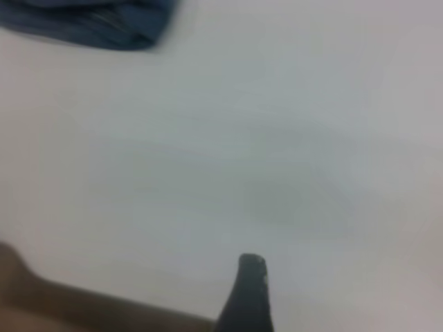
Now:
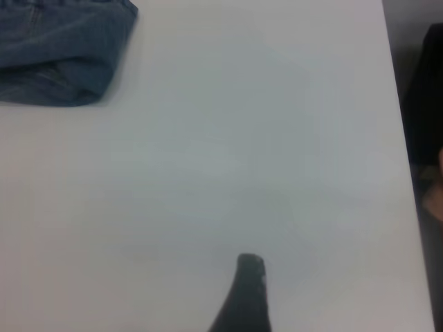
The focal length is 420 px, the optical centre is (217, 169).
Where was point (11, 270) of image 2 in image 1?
[62, 206]
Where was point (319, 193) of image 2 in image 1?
[366, 164]
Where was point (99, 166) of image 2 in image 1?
[148, 114]
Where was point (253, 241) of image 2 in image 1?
[292, 204]
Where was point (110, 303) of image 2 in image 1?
[151, 247]
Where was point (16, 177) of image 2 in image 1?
[70, 117]
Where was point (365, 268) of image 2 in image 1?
[403, 244]
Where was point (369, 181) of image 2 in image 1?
[421, 157]
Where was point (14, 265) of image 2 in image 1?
[65, 201]
